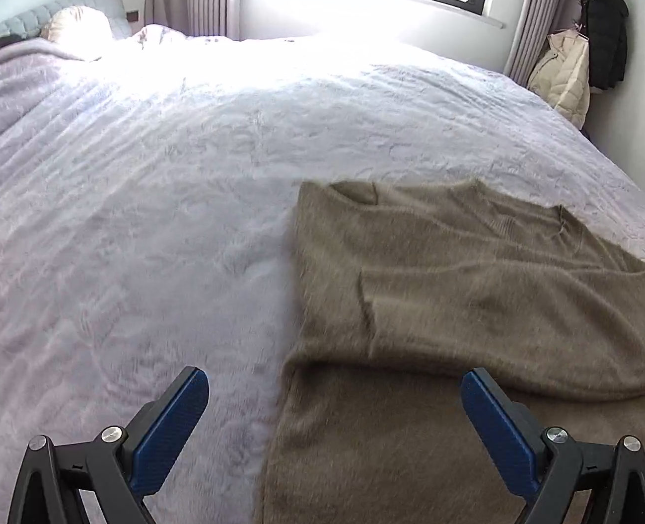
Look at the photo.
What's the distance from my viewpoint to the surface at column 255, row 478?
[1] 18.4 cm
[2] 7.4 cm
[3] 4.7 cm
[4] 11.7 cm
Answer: [4]
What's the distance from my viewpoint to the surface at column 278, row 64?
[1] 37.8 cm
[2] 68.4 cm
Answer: [2]
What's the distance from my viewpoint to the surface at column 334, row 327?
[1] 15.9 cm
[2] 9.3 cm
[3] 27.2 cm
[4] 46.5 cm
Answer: [1]
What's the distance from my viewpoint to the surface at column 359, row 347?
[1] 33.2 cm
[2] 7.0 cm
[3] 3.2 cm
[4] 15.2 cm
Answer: [4]
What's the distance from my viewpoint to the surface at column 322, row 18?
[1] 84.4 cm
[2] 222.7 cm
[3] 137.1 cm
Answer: [3]
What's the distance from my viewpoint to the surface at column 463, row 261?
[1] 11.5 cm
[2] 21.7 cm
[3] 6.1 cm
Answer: [2]
